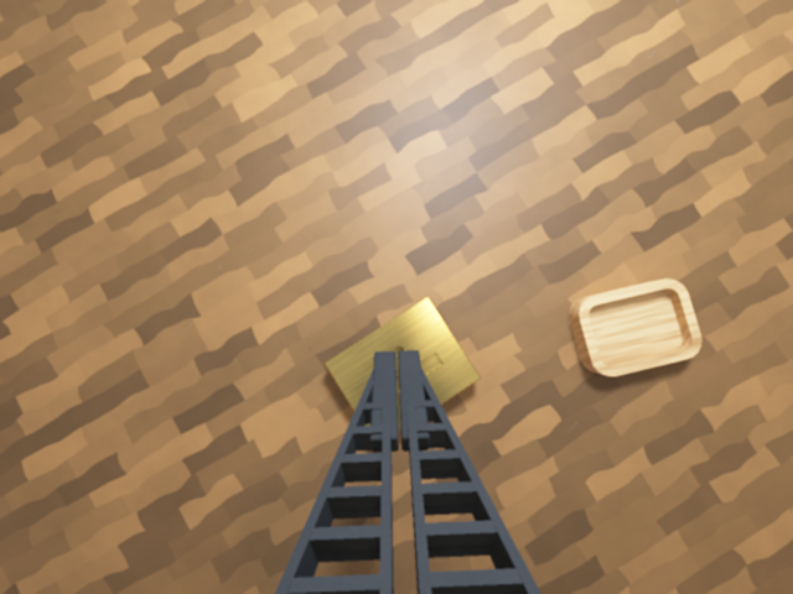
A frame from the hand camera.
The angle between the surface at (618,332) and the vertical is 90 degrees.
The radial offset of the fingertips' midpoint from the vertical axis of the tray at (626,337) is 6.6 in.
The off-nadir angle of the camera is 4 degrees.
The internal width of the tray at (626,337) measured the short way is 1.7 in.
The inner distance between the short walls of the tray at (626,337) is 2.6 in.
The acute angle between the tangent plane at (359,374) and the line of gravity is 90 degrees.
